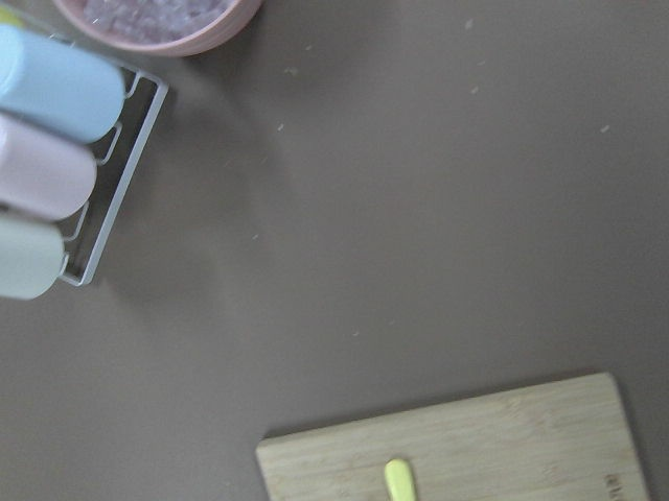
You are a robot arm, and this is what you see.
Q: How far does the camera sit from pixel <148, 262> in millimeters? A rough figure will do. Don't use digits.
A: Four hundred ninety-four millimetres.
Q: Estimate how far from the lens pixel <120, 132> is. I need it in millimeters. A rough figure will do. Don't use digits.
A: Four hundred eighty-seven millimetres.
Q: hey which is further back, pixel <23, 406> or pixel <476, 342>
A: Pixel <23, 406>.
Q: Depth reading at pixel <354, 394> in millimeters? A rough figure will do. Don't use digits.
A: Four hundred sixty-four millimetres.
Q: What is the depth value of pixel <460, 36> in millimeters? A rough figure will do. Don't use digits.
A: Four hundred thirty-one millimetres.
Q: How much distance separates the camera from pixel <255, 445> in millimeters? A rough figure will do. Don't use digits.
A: Four hundred eighty-four millimetres.
